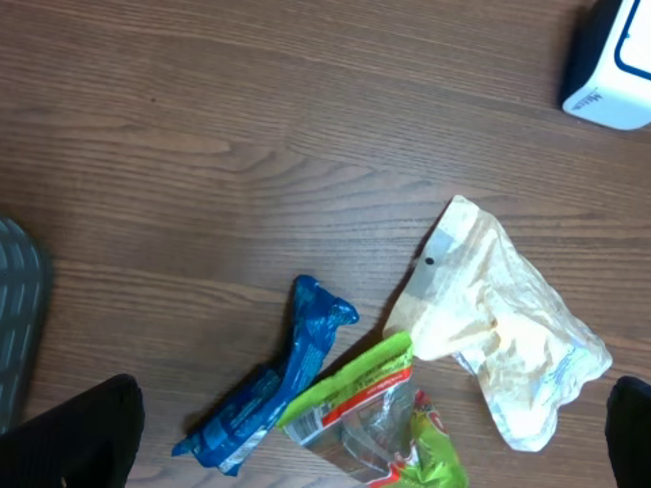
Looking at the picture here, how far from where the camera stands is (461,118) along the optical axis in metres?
0.42

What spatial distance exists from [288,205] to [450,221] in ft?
0.50

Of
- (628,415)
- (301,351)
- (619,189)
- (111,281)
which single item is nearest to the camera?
(628,415)

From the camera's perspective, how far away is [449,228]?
1.322 feet

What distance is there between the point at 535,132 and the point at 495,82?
0.209 feet

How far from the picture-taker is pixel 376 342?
1.322ft

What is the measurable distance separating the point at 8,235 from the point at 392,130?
307 mm

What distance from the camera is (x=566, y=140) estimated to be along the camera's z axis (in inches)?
16.71

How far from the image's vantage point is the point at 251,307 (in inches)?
15.57

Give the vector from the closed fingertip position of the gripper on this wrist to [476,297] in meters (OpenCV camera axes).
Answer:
(0.123, 0.012, 0.276)

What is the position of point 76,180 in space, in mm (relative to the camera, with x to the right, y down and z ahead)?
(-207, -53, 388)

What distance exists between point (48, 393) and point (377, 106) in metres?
0.37

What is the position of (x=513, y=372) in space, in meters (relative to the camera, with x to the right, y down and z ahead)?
(0.167, 0.114, 0.376)

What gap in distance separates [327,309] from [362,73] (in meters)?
0.22

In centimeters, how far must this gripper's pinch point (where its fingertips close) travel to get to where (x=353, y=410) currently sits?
27.2

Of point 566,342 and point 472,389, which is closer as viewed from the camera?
point 566,342

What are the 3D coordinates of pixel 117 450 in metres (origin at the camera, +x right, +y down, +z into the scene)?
(-0.041, 0.041, 0.091)

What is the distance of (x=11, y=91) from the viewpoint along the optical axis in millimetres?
387

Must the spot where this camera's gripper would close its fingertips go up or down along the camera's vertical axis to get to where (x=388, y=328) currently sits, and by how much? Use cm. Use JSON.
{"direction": "down", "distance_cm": 3.9}

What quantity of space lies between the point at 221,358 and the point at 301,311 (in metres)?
0.09

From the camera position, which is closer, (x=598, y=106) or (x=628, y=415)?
(x=628, y=415)

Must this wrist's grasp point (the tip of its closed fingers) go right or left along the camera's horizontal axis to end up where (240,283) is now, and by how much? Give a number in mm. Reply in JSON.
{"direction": "left", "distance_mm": 82}

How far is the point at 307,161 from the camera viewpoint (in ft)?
1.32

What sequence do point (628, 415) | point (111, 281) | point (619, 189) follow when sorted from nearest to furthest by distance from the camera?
point (628, 415) → point (111, 281) → point (619, 189)

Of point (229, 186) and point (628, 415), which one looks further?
point (229, 186)

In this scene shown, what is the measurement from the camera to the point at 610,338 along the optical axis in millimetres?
422

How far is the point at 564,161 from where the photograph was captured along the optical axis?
0.42m
